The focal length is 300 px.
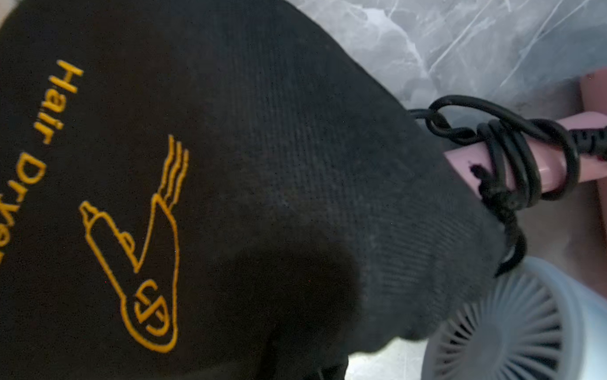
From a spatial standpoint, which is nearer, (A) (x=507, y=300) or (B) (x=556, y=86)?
(A) (x=507, y=300)

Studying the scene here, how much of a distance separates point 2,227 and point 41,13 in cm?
9.3

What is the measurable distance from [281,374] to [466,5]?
215 mm

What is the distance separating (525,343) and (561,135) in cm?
9.7

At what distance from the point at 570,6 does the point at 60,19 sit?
0.941ft

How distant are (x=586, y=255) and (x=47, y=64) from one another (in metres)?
0.319

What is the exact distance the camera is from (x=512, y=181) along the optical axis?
0.151 m

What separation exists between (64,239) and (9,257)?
34 mm

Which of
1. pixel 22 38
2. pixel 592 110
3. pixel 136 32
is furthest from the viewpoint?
pixel 592 110

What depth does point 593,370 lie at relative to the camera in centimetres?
8.5

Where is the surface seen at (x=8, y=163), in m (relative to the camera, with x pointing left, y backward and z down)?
(0.138, -0.131, -0.011)

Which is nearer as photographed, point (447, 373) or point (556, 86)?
point (447, 373)

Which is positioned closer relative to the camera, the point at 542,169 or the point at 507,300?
the point at 507,300

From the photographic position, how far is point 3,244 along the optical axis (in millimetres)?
132

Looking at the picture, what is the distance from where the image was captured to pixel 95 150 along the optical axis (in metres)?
0.118

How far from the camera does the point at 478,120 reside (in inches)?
7.49

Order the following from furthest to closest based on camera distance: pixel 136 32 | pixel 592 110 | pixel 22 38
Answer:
pixel 592 110 → pixel 22 38 → pixel 136 32

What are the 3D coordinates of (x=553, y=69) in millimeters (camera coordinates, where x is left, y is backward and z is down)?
(-158, -194, -72)

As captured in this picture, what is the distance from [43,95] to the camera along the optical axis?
12.5 cm

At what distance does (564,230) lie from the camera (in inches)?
7.89

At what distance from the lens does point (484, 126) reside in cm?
16.2

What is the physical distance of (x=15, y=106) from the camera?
12.9 cm

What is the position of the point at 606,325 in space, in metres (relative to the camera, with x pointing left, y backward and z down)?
(-0.088, -0.092, 0.037)
